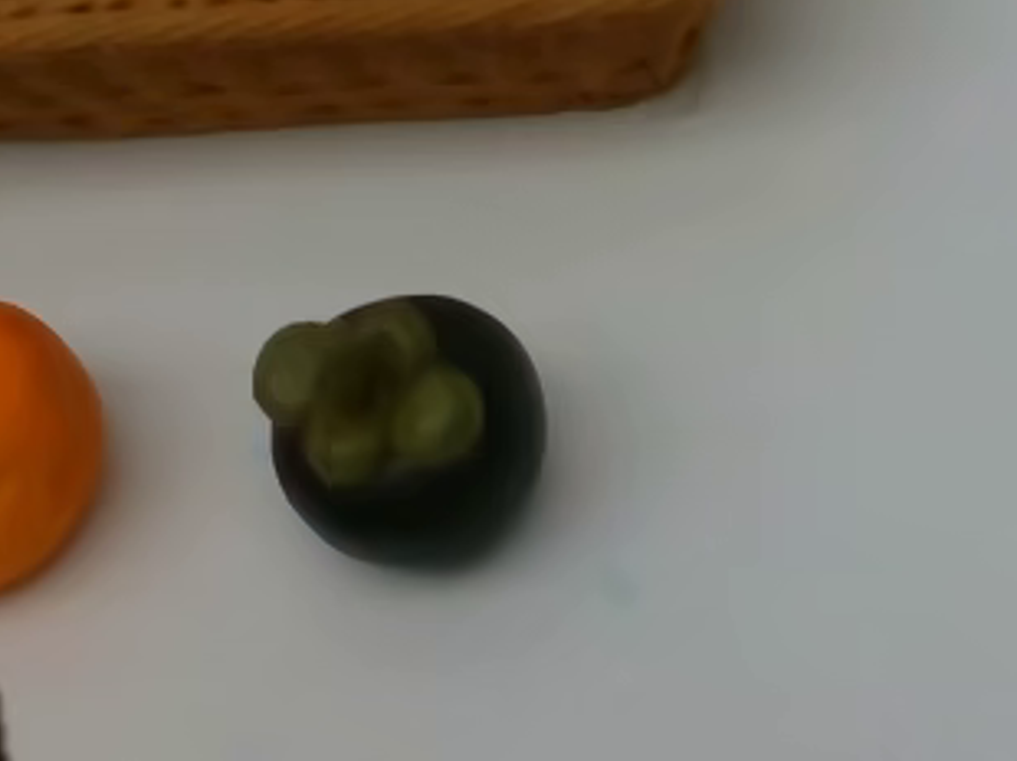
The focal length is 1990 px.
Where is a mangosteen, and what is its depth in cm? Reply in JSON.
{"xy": [401, 405], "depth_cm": 42.4}
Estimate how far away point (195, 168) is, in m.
0.563
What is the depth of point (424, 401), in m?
0.423
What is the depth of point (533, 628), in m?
0.443
